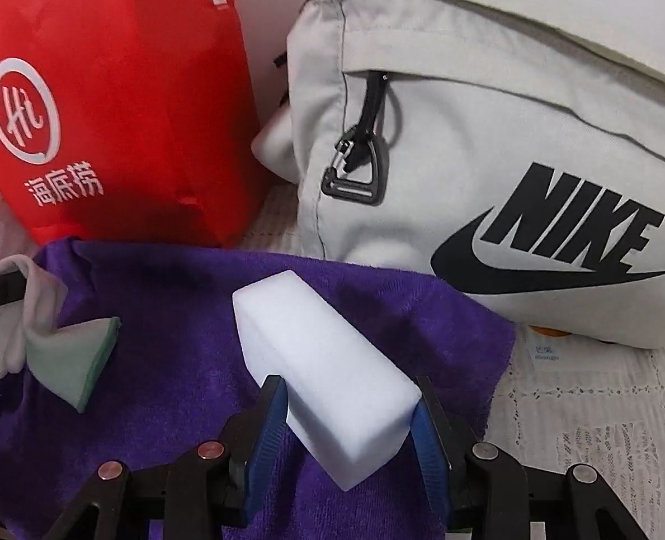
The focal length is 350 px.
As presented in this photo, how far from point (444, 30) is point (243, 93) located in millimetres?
153

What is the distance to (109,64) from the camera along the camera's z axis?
0.393ft

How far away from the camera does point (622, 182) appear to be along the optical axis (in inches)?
4.40

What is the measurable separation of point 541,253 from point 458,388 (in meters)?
0.074

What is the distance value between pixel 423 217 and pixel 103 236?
0.224 meters

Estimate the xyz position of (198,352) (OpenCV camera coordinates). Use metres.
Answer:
(-0.078, 0.046, 0.185)

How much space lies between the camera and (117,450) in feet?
0.481

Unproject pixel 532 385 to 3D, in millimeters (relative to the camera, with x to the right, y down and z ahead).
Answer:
(110, 62, 158)

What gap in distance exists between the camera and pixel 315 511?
0.122m

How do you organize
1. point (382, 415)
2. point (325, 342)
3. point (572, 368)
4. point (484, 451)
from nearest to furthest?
point (484, 451) → point (382, 415) → point (325, 342) → point (572, 368)

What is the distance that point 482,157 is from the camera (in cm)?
13.1

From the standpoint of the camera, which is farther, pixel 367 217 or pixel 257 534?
pixel 367 217

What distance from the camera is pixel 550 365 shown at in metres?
0.165

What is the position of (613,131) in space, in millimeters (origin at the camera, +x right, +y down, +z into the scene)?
(125, -67, 108)

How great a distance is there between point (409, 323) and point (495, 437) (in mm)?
75

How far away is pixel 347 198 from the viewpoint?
0.543 feet

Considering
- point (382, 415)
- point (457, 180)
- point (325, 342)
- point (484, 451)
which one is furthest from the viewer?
point (457, 180)

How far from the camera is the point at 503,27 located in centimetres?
11.1

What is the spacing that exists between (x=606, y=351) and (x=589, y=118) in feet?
0.478

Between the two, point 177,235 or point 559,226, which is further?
point 177,235

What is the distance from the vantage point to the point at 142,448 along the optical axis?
0.148 metres

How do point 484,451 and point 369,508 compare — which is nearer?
point 484,451

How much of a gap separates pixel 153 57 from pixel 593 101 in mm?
204
